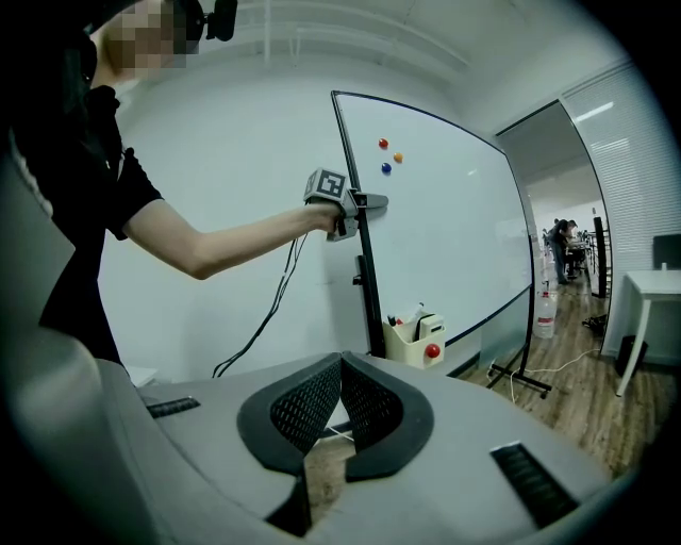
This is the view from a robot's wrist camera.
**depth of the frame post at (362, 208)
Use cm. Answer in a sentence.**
In camera coordinates, the frame post at (362, 208) has a depth of 35.6 cm.

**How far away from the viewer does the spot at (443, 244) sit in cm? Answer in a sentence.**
The depth of the spot at (443, 244) is 44.8 cm.

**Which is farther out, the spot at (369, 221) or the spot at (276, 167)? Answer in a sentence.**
Of the spot at (369, 221) and the spot at (276, 167), the one sitting further away is the spot at (276, 167).

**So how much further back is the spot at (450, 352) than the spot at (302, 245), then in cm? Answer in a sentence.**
Relative to the camera, the spot at (450, 352) is deeper than the spot at (302, 245) by 23.1 cm.

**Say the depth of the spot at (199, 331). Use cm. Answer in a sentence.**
The picture puts the spot at (199, 331) at a depth of 65.5 cm.

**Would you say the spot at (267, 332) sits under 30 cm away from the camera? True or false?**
false

